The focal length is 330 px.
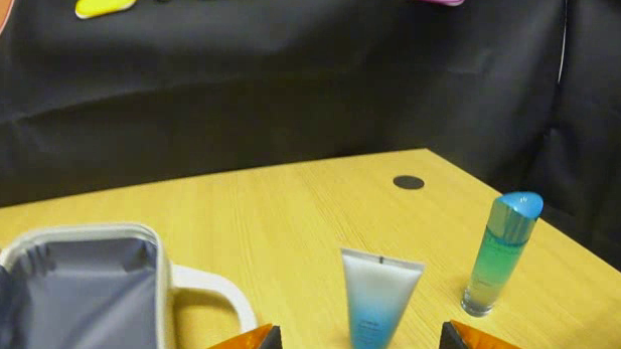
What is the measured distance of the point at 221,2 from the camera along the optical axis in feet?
1.408

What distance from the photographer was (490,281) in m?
0.222

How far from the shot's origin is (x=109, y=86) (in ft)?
1.403

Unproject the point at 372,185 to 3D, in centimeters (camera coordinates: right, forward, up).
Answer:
(10.1, 50.9, -2.0)

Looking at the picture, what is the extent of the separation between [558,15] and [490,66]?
297 millimetres

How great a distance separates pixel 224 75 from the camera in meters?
0.483

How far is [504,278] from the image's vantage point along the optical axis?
0.216 m

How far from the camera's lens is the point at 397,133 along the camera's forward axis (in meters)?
0.618

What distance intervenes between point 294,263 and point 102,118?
0.411 metres

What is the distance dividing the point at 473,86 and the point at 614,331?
595mm

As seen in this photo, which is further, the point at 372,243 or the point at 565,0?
the point at 565,0

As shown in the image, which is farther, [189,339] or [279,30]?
[279,30]

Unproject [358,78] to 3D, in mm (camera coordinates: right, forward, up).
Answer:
(82, 548, 197)

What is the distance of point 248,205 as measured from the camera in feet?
1.509

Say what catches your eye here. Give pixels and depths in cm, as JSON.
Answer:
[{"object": "black cloth wall", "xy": [325, 80], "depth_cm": 53.3}, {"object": "bench", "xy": [325, 233], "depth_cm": 39.4}]

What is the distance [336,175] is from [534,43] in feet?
1.966

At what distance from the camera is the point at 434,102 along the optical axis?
604 mm

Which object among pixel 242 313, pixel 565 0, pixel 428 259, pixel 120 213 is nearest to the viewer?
pixel 242 313
